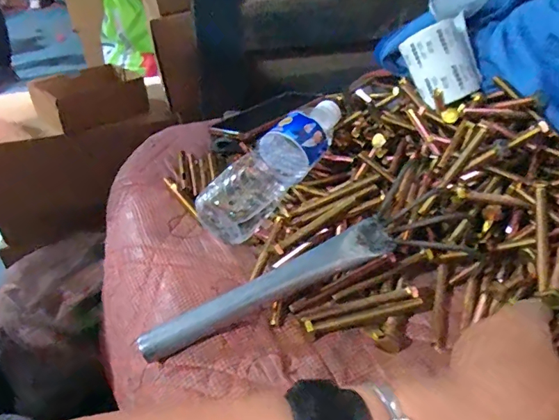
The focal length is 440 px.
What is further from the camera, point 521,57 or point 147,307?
point 521,57

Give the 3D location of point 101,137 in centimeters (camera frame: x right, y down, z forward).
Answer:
(-34.0, -13.9, 83.5)

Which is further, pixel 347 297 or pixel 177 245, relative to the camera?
pixel 177 245

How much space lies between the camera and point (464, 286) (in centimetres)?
41.1

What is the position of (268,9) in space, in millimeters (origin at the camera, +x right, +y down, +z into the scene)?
(-19, -326, 710)

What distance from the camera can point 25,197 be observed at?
0.82 meters

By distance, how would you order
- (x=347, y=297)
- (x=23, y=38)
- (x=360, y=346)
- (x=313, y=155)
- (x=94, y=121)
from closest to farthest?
1. (x=360, y=346)
2. (x=347, y=297)
3. (x=313, y=155)
4. (x=94, y=121)
5. (x=23, y=38)

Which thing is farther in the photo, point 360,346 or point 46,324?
point 46,324

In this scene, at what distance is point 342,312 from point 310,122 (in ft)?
0.70

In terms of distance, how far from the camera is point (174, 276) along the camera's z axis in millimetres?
400

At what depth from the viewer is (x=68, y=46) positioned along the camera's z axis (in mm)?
2207

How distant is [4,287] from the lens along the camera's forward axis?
77.0 cm

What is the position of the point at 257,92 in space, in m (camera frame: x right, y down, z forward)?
(-0.039, -0.210, 0.782)

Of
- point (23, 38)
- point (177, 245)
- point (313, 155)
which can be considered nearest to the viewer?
point (177, 245)

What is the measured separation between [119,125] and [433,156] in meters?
0.61

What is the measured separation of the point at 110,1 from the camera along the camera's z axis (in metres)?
1.51

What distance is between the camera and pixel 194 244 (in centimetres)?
43.5

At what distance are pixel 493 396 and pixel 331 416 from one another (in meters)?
0.08

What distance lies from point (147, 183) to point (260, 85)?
0.35 meters

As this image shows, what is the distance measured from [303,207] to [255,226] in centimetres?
6.1

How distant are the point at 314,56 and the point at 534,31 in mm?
388

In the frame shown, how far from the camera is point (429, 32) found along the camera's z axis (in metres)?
0.47

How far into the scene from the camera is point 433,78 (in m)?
0.48
